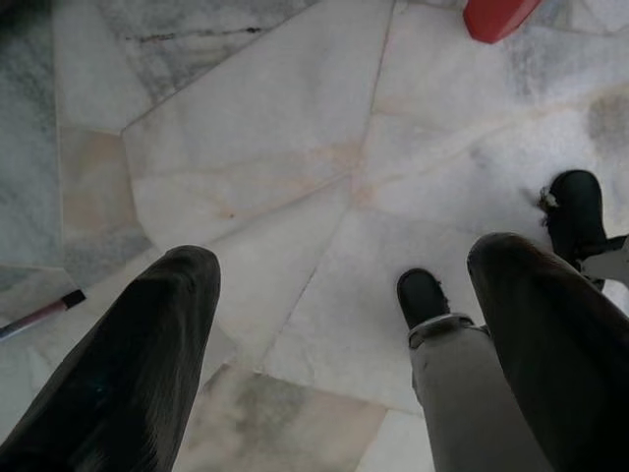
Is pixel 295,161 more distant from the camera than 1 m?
No.
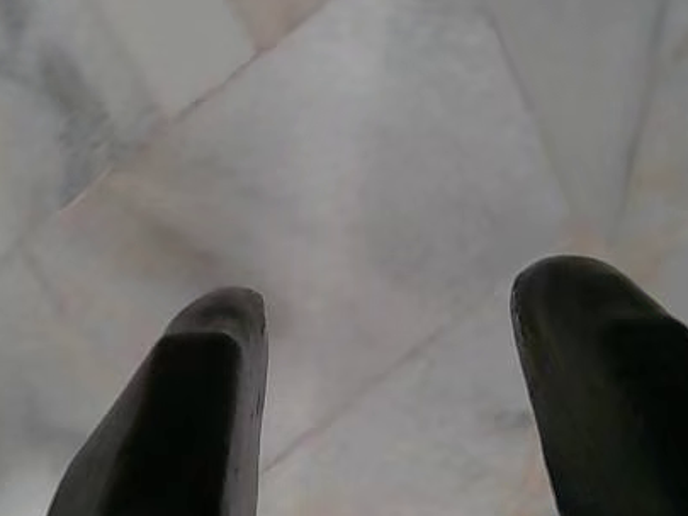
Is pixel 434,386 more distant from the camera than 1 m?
No.
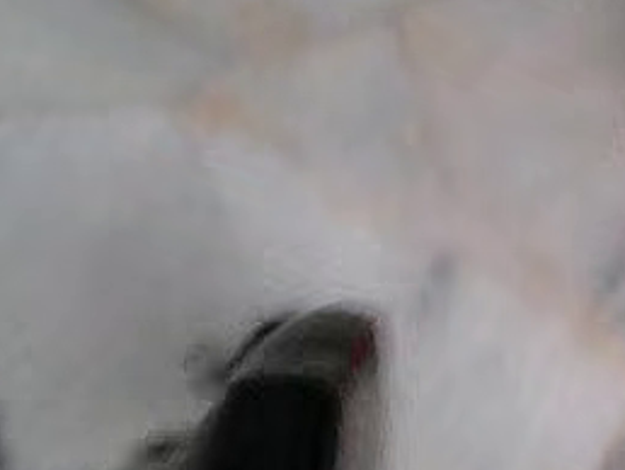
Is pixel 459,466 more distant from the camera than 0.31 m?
Yes.
